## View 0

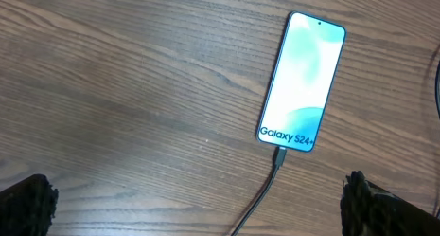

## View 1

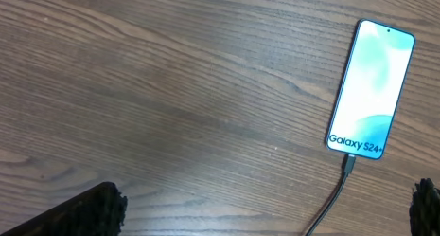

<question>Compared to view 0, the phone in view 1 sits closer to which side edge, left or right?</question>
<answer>right</answer>
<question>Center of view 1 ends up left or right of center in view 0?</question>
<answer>left</answer>
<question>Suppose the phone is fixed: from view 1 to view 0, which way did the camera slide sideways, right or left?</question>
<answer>right</answer>
